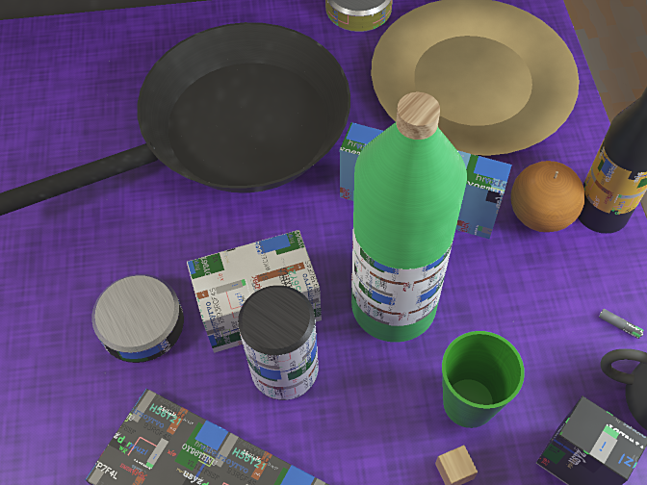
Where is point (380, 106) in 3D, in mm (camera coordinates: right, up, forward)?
(68, 162, 962)

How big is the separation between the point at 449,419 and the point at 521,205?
9.19 inches

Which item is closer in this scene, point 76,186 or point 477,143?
point 76,186

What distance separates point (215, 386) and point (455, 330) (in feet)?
0.808

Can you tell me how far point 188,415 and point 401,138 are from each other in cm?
34.6

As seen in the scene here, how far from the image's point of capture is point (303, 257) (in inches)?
30.48

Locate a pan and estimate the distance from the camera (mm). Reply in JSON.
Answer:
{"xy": [224, 114], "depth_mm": 956}

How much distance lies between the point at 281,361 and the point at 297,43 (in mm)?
438

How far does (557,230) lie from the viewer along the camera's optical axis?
0.843 meters

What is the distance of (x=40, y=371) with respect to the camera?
2.634 feet

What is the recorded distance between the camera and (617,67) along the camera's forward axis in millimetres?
1801

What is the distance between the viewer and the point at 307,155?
0.923 meters

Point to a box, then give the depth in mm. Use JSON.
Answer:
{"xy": [592, 447], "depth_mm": 661}

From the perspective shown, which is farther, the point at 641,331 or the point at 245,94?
the point at 245,94

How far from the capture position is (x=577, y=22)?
6.144ft

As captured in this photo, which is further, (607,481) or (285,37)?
(285,37)

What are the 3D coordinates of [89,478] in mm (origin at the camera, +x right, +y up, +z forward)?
(-209, -211, 727)

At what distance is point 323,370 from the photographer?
797mm

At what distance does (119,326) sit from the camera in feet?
2.582

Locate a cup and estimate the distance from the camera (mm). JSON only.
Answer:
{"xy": [479, 377], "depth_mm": 776}
